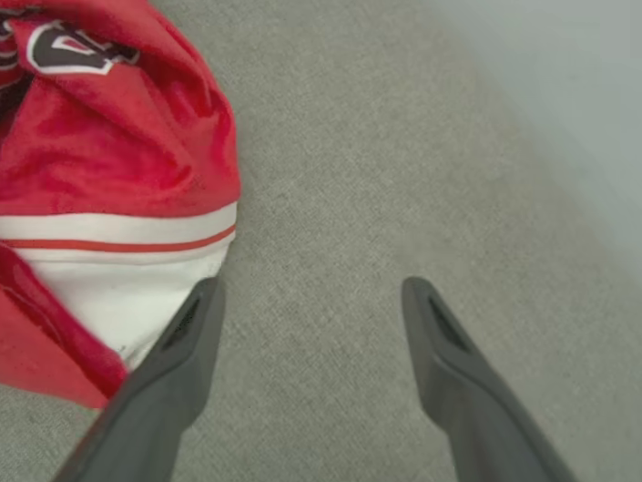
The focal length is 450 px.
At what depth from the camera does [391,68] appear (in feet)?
0.98

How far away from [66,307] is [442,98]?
10.32 inches

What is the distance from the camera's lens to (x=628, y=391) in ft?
0.98

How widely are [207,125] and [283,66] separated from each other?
0.277 ft

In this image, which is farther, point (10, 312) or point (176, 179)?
point (176, 179)

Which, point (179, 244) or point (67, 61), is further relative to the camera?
point (179, 244)

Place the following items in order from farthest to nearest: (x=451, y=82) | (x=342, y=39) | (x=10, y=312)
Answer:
(x=451, y=82)
(x=342, y=39)
(x=10, y=312)

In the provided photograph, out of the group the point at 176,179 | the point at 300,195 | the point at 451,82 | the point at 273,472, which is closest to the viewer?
the point at 176,179

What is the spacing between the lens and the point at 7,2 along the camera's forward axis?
142mm

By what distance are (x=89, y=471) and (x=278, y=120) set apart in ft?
0.70

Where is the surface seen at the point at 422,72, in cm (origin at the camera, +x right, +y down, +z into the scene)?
(6.9, -11.5, 31.0)

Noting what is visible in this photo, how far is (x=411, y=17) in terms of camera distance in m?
0.33

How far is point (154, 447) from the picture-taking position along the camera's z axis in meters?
0.07

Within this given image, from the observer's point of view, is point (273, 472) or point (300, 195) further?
point (300, 195)

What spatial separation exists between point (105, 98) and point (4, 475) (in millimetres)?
152

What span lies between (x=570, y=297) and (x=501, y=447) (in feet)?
0.90

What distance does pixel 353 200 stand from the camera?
25.1 cm

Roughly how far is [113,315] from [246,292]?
2.45 inches

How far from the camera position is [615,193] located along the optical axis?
0.48 meters

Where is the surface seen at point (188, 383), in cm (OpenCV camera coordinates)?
(-2.5, 2.6, 7.9)

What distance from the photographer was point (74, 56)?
0.15m

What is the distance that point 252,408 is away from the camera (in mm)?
199

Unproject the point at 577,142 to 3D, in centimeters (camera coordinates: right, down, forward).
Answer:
(27.0, -10.3, 47.6)
